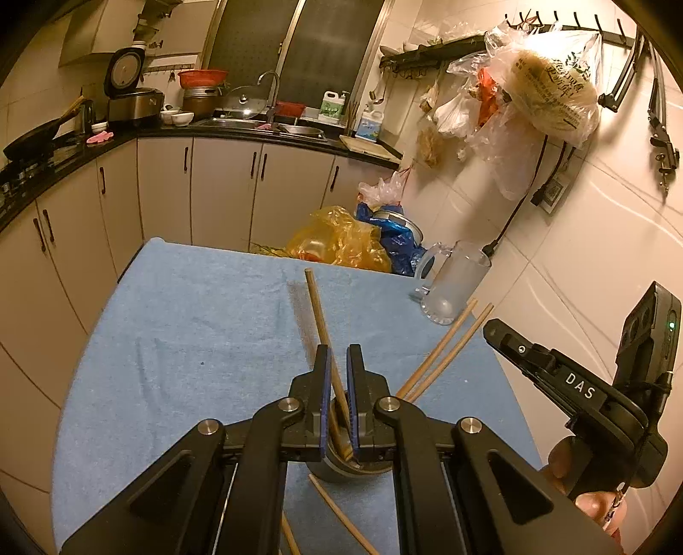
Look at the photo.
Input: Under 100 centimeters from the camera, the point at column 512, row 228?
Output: Yep.
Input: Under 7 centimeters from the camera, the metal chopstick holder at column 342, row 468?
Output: Nope.
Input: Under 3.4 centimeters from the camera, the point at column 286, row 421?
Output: Nope.
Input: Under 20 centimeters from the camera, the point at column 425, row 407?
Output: Nope.
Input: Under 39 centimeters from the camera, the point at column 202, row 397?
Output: Yep.
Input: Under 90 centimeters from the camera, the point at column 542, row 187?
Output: Yep.
